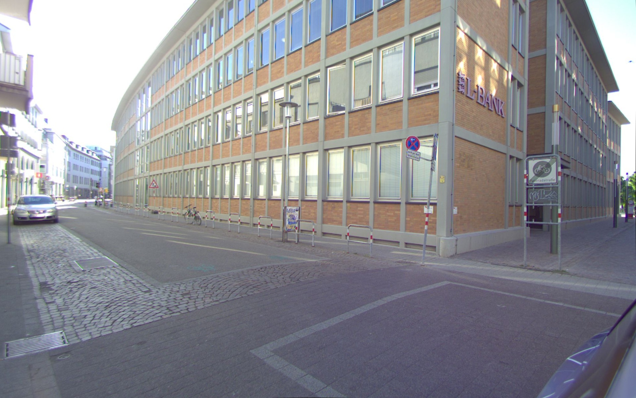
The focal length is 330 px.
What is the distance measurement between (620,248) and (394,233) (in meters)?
7.65

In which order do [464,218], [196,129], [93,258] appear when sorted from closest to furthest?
[93,258]
[464,218]
[196,129]

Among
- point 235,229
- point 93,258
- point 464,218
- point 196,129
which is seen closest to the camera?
point 93,258

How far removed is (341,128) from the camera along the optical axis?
41.3 ft

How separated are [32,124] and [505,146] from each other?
6772 centimetres

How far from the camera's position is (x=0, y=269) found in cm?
647

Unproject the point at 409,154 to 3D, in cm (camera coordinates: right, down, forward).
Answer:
(237, -96, 812)

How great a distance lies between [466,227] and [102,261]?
400 inches

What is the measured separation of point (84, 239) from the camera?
10708mm

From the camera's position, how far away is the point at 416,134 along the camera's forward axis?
10204mm

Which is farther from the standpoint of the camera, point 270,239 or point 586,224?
point 586,224

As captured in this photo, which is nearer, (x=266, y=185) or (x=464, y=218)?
(x=464, y=218)

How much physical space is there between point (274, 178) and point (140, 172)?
88.0ft

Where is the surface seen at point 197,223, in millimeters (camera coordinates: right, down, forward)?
(-6462, 1513, 18251)

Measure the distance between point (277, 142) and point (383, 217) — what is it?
6.82 m

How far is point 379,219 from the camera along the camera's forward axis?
1123cm

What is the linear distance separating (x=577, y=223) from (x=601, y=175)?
1263cm

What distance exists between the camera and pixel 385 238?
11014 millimetres

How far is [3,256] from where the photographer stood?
7.81 meters

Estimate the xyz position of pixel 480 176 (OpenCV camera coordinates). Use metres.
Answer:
(5.68, -0.60, 11.23)

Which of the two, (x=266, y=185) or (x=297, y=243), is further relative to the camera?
(x=266, y=185)

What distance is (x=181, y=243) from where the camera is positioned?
991cm

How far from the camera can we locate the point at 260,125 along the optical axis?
667 inches
